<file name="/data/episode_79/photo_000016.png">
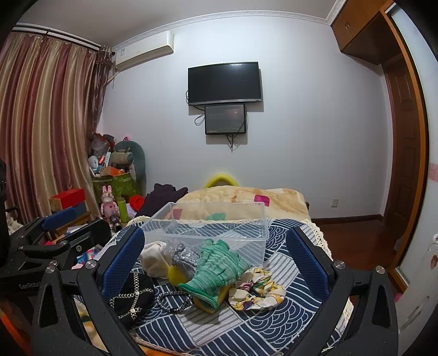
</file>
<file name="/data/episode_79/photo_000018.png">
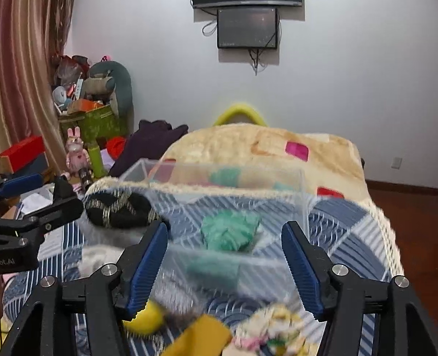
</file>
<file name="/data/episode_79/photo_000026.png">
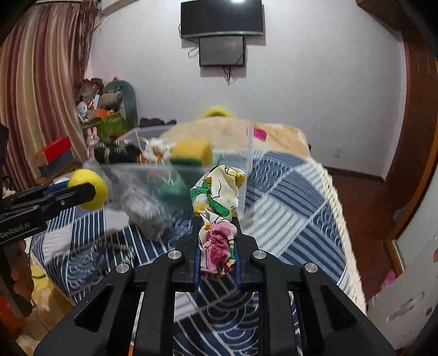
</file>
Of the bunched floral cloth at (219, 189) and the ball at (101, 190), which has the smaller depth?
The bunched floral cloth
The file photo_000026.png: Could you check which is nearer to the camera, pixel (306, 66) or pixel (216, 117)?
Pixel (216, 117)
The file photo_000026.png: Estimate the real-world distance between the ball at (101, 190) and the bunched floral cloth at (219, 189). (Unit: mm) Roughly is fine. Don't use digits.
One hundred twenty-three millimetres
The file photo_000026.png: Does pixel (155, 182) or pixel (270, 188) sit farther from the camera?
Pixel (270, 188)
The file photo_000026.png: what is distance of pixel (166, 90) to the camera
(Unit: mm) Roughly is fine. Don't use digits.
One thousand four hundred fifty-eight millimetres
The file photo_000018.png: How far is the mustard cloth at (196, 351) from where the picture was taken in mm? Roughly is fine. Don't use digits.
One hundred thirty-seven millimetres
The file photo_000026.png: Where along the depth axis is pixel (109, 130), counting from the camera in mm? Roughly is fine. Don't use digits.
One thousand three hundred forty millimetres
